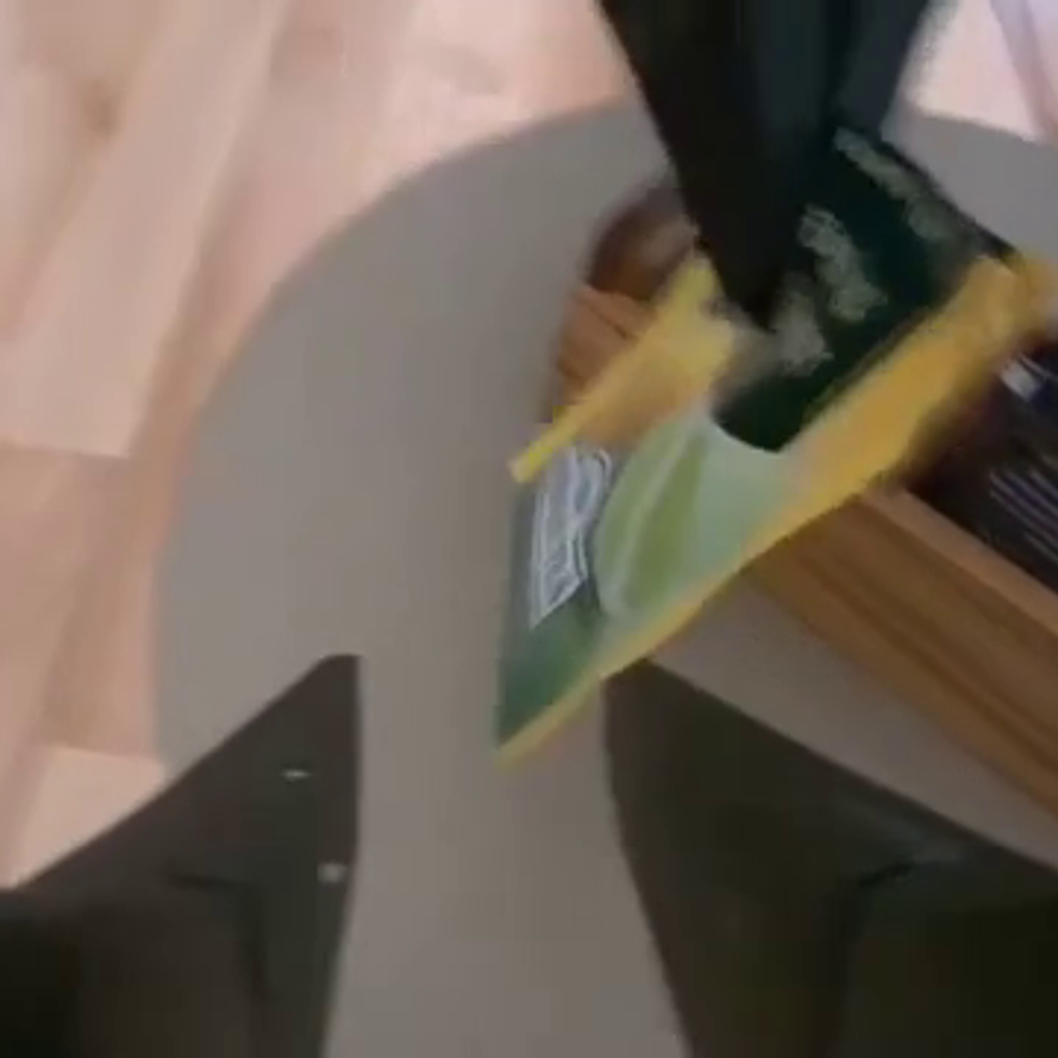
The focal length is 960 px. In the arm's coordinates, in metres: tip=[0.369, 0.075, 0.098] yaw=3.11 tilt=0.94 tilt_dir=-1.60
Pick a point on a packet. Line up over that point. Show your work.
Packet: at (662, 501)
Where the gripper would land: (452, 904)
Error right in the image ≈ 0.023 m
Error up in the image ≈ 0.030 m
Image right, in the arm's axes = (cos(yaw), sin(yaw)) = (cos(3.11), sin(3.11)) = (-1.000, 0.032)
Image up, in the arm's axes = (-sin(yaw), cos(yaw)) = (-0.032, -1.000)
Move = error right × image right + error up × image up = 0.023 × (-1.000, 0.032) + 0.030 × (-0.032, -1.000) = (-0.024, -0.029) m
New position = tip + move = (0.369, 0.075) + (-0.024, -0.029) = (0.345, 0.046) m
Length of the move = √((-0.024)² + (-0.029)²) = 0.038 m
Lined up before the move (within 0.02 m)? 0.038 ≥ 0.02, so no
